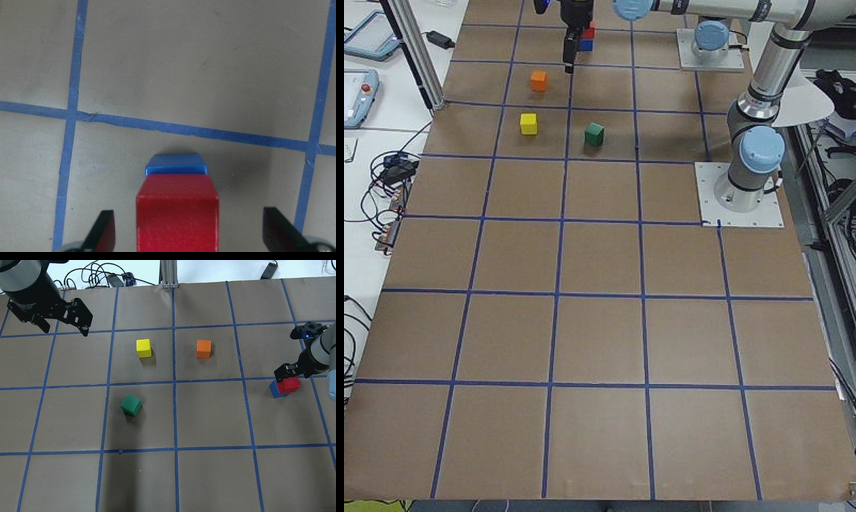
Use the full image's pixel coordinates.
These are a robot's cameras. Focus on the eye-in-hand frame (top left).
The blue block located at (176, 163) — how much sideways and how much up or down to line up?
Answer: 0.6 centimetres to the left, 2.2 centimetres up
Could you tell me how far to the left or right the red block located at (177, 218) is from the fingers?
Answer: 0.7 centimetres to the left
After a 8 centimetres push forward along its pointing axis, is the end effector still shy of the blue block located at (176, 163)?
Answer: no
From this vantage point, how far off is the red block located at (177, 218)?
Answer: 14.8 centimetres
